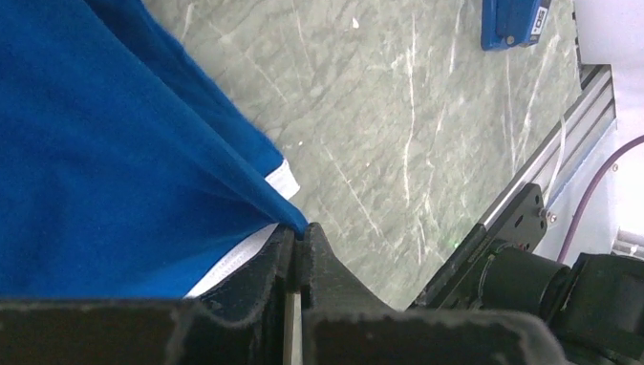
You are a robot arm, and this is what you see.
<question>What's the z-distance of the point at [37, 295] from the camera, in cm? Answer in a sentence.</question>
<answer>The point at [37, 295] appears at a camera distance of 16.8 cm.</answer>
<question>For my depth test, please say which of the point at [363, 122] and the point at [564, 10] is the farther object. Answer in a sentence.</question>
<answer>Comparing how far the point at [363, 122] and the point at [564, 10] are from the camera, the farther is the point at [564, 10].</answer>
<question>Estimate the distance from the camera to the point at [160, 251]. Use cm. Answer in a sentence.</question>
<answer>From the viewpoint of this photo, the point at [160, 251] is 19.3 cm away.</answer>
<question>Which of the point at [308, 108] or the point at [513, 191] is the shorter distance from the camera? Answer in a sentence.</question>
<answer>The point at [308, 108] and the point at [513, 191] differ in depth, and the closer of them is the point at [308, 108].</answer>
